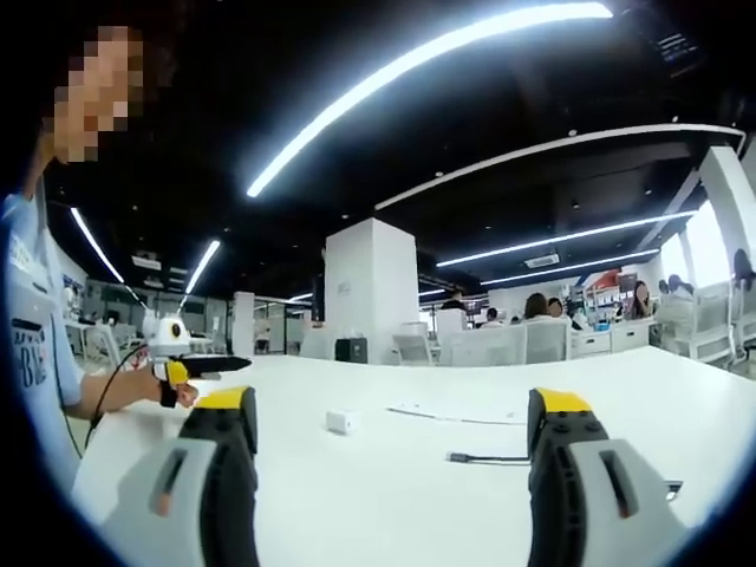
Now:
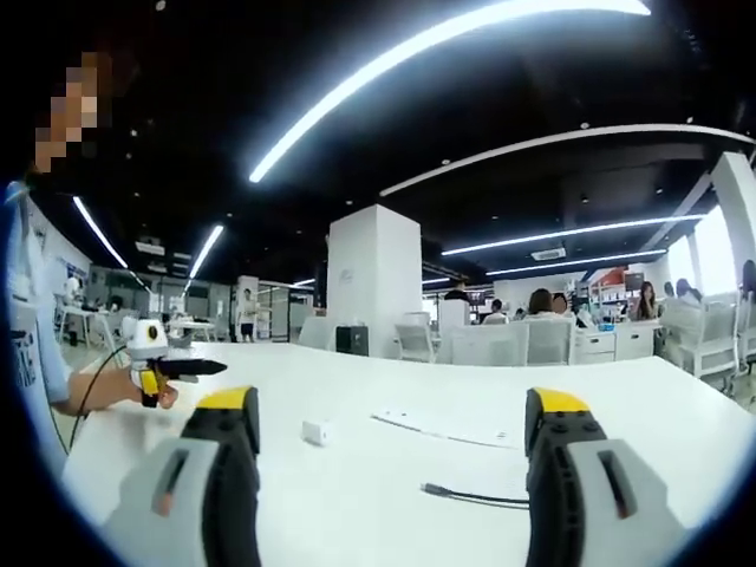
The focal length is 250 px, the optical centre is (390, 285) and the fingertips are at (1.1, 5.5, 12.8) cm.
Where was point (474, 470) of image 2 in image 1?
[488, 443]
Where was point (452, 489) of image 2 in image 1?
[474, 455]
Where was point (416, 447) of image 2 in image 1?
[432, 430]
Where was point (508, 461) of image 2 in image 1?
[519, 435]
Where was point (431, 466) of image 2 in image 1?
[451, 441]
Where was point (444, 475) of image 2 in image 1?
[462, 448]
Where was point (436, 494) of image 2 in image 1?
[460, 461]
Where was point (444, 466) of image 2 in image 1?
[460, 442]
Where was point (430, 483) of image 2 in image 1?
[454, 452]
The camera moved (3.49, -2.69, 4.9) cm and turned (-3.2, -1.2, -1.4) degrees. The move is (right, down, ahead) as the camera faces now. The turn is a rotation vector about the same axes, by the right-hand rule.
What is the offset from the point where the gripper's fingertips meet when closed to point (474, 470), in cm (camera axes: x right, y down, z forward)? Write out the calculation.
Match in image 1: (488, 443)
Lens distortion: too large to triangulate
Estimated depth ≈ 23.4 cm
Right of the camera ≈ 10.4 cm
Down from the camera ≈ 23.0 cm
From the fingertips = (right, down, depth) - fingertips = (10.4, 23.0, 23.4) - (1.1, 5.5, 12.8) = (9.3, 17.5, 10.6) cm
Would closing now pinch that exact spot? no
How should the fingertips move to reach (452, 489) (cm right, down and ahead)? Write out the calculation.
Match in image 1: (474, 455)
Lens distortion: too large to triangulate
Estimated depth ≈ 20.0 cm
Right of the camera ≈ 6.9 cm
Down from the camera ≈ 22.5 cm
From the fingertips = (right, down, depth) - fingertips = (6.9, 22.5, 20.0) - (1.1, 5.5, 12.8) = (5.8, 17.0, 7.2) cm
Would closing now pinch that exact spot? no
